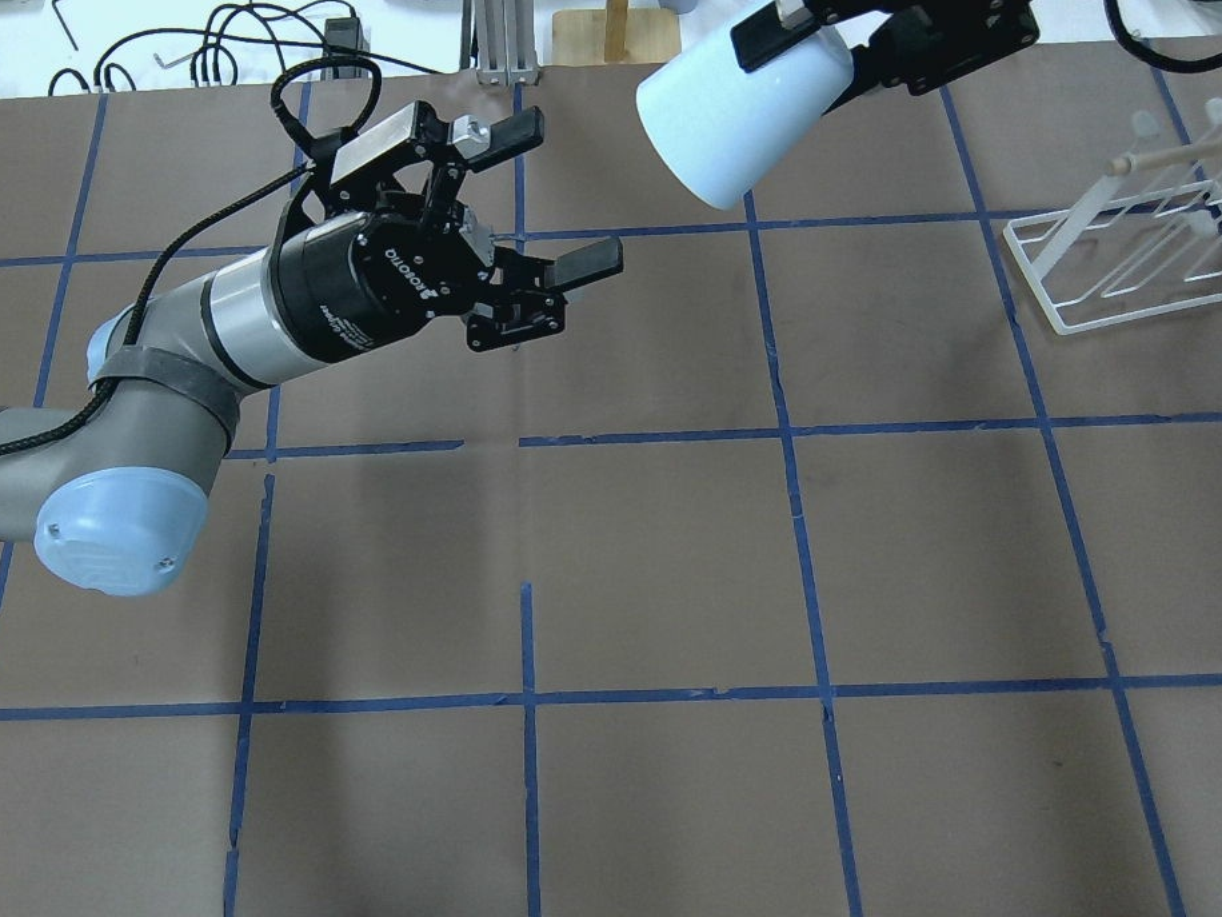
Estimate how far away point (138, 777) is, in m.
0.775
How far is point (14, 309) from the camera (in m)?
0.986
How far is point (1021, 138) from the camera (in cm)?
99.5
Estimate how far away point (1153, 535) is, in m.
0.812
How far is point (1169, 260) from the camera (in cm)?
91.1
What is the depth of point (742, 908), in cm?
71.4
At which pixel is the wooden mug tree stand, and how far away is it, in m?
(619, 32), 1.148 m
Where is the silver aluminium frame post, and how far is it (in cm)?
(506, 7), 97.0 cm
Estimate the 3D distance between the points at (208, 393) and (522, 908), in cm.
46.5
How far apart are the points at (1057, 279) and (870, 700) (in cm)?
46.9
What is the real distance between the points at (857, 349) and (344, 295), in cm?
59.9
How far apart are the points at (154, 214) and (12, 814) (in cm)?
61.9
